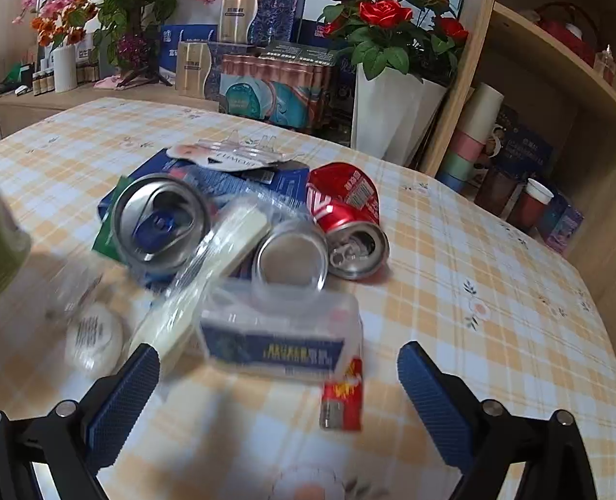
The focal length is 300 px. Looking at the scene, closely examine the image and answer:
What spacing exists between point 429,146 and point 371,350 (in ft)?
1.484

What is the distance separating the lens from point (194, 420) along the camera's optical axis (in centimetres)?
12.8

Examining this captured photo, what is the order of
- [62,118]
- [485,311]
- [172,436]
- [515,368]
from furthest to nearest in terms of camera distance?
[62,118] → [485,311] → [515,368] → [172,436]

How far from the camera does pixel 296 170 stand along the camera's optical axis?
27.0 centimetres

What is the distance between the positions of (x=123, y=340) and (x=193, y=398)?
5.5cm

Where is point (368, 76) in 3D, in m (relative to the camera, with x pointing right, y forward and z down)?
(0.092, 0.373, -0.250)

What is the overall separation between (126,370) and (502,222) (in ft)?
1.845

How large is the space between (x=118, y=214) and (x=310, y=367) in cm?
12.9

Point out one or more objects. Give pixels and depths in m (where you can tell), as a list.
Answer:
- crushed red can [346, 215]: 0.206 m
- clear round lid [95, 340]
- clear plastic case [279, 336]
- small red-wrapped battery [341, 399]: 0.152 m

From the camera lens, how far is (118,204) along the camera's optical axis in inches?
5.28

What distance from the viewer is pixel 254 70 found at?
1.563ft

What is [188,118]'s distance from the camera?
0.467 meters

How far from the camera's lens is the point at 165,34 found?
2.307ft

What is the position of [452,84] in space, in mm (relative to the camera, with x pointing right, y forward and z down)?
(249, 403, -279)

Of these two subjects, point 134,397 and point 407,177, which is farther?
point 407,177

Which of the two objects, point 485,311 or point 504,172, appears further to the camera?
point 504,172

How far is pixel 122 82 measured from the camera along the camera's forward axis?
0.744m

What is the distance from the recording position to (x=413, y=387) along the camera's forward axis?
0.315ft
